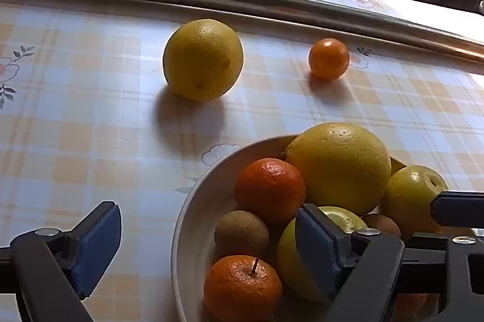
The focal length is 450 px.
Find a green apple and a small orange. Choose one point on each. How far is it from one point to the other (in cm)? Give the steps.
Green apple: pixel (413, 188), depth ≈ 23.4 cm
Small orange: pixel (268, 188), depth ≈ 22.1 cm
Gap across the image ≈ 8.8 cm
Depth gap = 23.4 - 22.1 = 1.3 cm
Total distance = sqrt(gap across the image^2 + depth gap^2) = sqrt(8.8^2 + 1.3^2) = 8.9 cm
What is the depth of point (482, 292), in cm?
7.4
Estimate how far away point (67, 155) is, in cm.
25.3
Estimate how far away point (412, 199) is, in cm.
23.1
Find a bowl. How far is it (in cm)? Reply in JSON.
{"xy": [209, 202], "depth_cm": 22.6}
